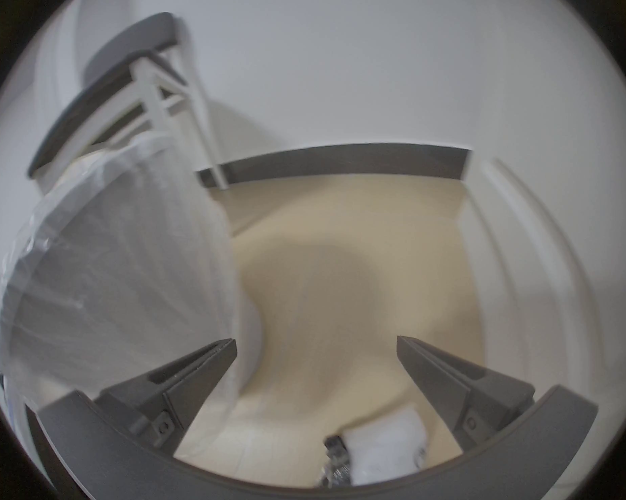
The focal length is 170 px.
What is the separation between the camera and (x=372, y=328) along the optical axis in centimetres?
20.7

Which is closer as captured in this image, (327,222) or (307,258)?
(307,258)

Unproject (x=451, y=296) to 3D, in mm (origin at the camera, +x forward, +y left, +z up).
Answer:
(207, -200, -66)

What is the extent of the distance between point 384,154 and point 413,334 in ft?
1.48

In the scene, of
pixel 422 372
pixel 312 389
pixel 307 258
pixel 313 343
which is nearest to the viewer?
pixel 422 372

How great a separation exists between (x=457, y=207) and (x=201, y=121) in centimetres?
81.6

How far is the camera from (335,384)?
17.0cm

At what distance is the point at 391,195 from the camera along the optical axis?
1.295 ft

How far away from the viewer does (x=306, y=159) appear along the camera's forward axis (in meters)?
0.52

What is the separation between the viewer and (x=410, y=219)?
328mm

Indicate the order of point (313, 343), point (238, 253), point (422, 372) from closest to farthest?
point (422, 372) → point (313, 343) → point (238, 253)

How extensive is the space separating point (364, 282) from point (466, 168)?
1.511 ft

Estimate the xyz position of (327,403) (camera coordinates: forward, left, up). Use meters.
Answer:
(0.156, -0.016, -0.173)

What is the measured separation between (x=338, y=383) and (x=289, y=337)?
0.09 meters

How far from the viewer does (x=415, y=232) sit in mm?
302

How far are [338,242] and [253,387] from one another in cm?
26.7

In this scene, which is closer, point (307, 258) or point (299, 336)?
point (299, 336)

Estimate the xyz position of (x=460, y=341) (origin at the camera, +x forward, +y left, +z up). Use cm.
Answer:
(16.4, -18.8, -11.5)

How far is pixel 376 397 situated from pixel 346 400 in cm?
3.4

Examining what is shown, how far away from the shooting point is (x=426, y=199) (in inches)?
14.26

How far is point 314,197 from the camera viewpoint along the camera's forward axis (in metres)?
0.45

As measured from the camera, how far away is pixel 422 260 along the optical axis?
25.8 centimetres
